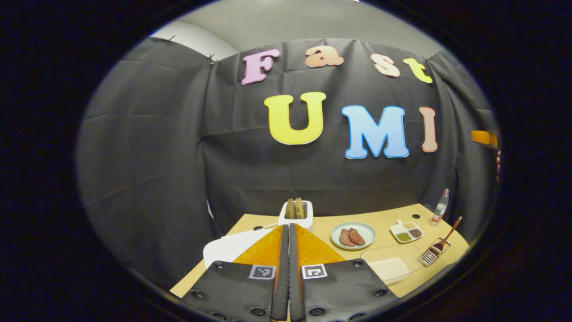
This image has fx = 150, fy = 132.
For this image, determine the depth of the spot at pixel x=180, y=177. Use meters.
0.721
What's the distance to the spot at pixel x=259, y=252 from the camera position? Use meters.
0.087
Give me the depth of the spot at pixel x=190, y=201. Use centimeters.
77.1
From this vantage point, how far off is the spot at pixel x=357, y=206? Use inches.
28.7
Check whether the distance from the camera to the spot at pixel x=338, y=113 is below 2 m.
yep
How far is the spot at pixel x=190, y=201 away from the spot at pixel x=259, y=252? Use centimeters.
95.5
